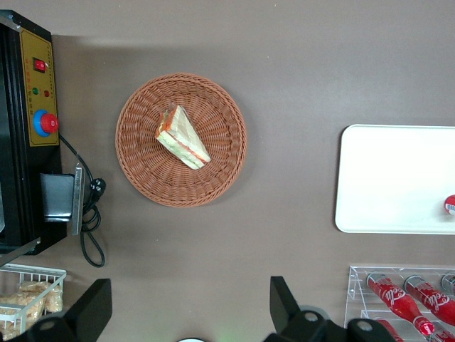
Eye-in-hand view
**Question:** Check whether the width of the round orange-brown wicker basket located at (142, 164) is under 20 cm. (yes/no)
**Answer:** no

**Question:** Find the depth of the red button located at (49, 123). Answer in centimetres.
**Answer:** About 57.6 cm from the camera.

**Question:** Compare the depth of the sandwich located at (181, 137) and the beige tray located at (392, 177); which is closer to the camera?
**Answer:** The sandwich, by the look of it.

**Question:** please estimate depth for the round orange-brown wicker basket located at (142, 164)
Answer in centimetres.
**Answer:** 64.8 cm or so.

